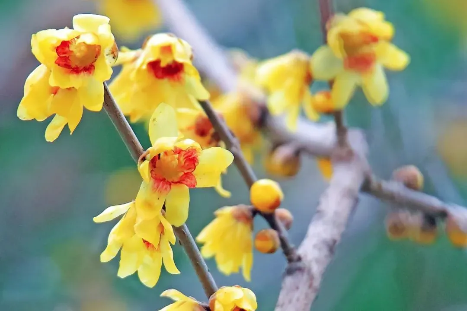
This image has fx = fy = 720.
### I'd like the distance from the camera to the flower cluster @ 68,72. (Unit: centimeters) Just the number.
14.9

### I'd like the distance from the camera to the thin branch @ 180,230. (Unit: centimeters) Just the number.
15.4

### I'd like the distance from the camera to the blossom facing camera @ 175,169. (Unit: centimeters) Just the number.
15.3

